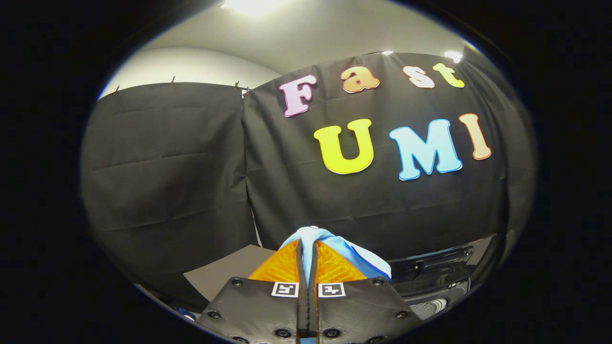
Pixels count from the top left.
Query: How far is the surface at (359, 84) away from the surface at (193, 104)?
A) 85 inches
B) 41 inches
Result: B) 41 inches
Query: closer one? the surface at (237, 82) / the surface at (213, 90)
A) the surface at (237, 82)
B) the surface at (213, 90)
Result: B) the surface at (213, 90)
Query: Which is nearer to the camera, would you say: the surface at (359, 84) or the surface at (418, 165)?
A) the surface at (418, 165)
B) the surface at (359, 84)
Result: A) the surface at (418, 165)
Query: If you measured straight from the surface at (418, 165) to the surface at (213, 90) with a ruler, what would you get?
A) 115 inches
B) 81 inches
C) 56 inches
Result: C) 56 inches
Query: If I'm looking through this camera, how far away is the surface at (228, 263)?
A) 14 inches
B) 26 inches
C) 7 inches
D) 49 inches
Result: A) 14 inches
